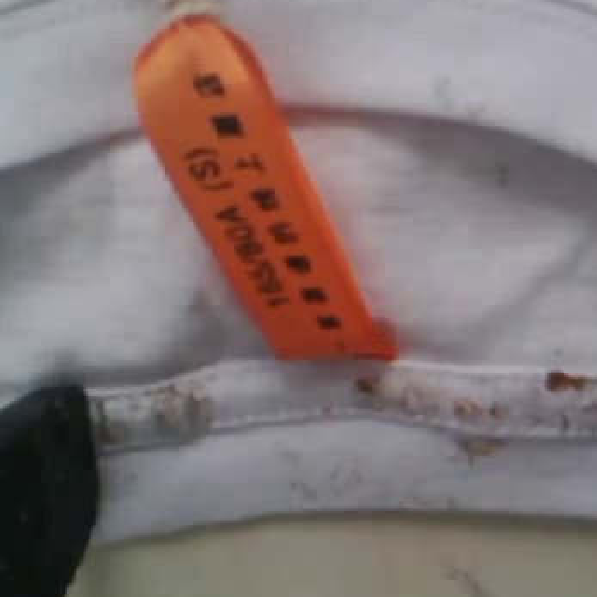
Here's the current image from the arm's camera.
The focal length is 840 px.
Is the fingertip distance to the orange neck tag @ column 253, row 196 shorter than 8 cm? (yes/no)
Yes

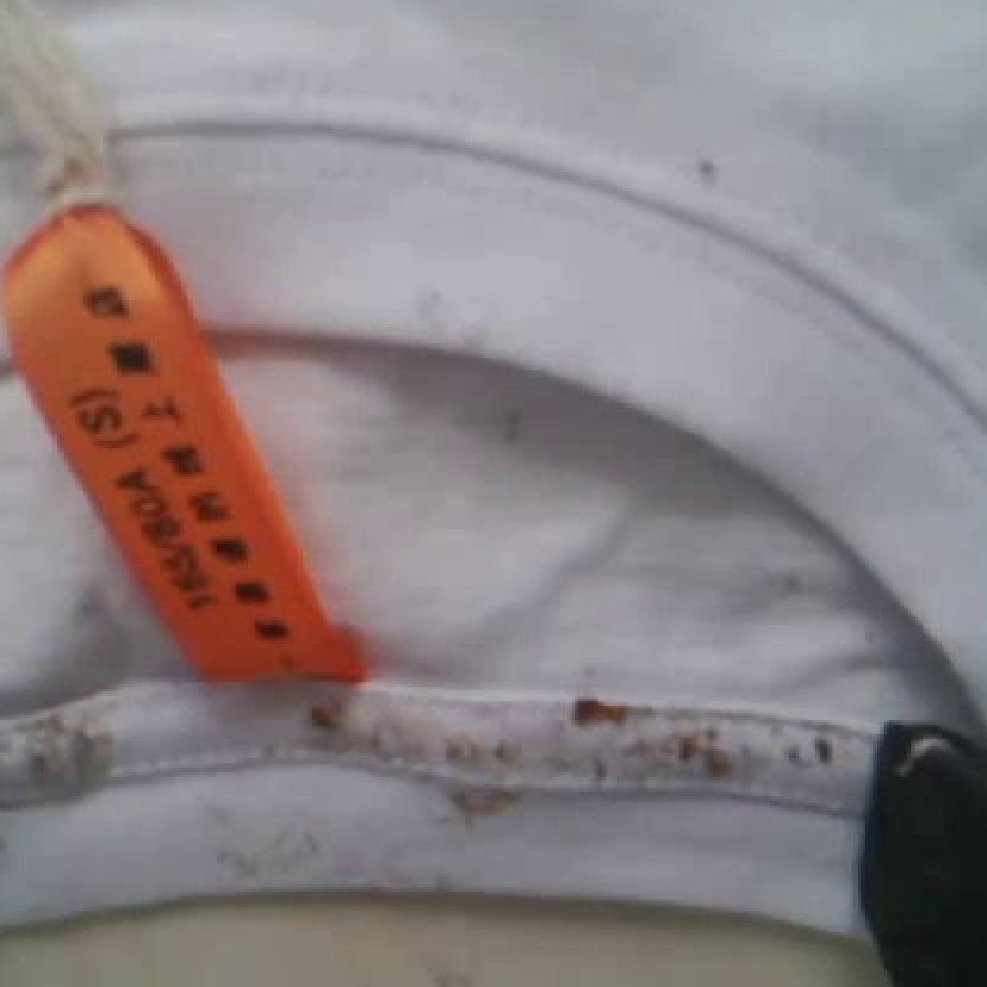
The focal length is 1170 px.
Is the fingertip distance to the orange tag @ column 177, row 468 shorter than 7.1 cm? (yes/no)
Yes

